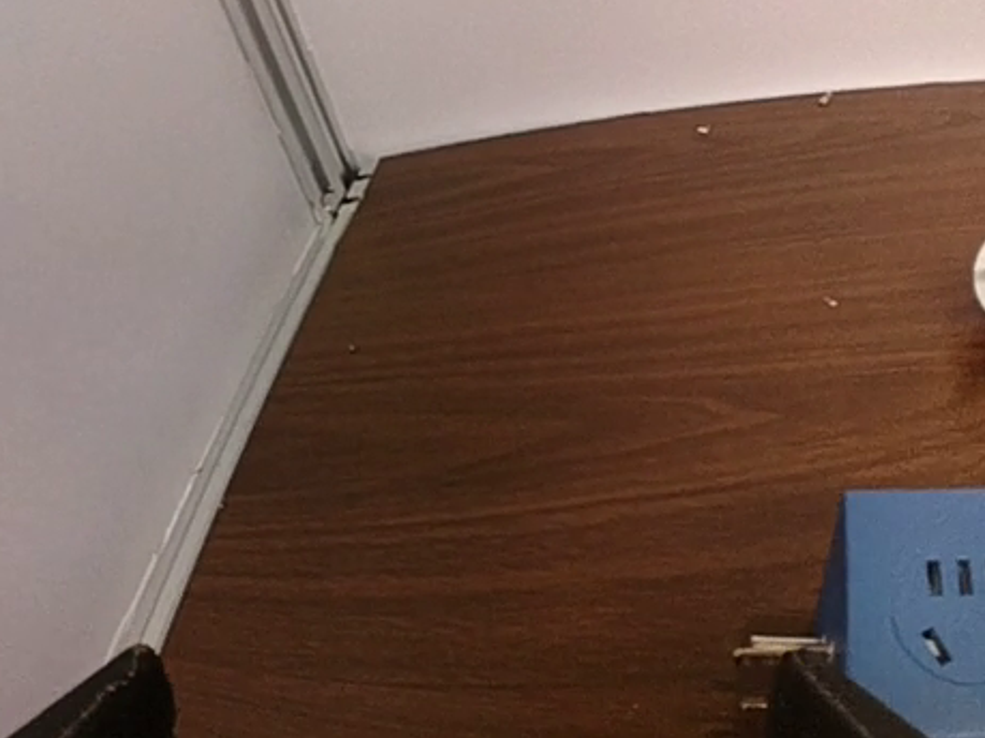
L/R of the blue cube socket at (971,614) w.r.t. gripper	Right
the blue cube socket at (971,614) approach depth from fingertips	0.01 m
